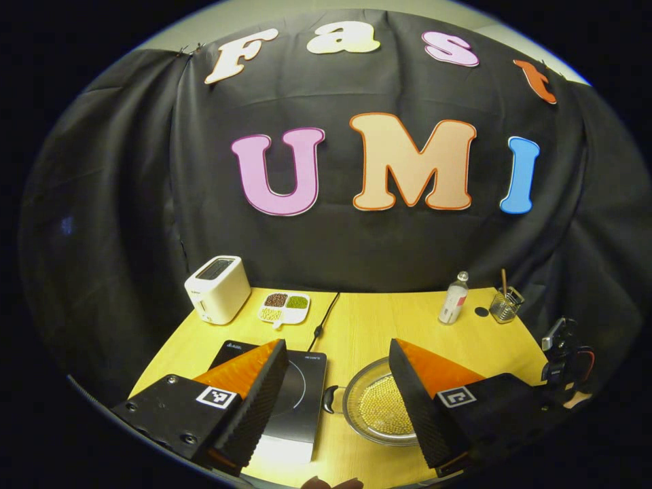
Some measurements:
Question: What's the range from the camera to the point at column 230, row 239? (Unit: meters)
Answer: about 0.708m

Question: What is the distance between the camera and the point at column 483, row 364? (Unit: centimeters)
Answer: about 34.9cm

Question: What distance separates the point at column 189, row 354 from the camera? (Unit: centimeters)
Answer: about 44.6cm

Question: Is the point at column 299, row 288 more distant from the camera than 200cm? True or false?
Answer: false

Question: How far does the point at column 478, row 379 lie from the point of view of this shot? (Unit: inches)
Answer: about 2.7in

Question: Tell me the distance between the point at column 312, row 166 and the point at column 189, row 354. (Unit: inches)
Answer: about 27.2in

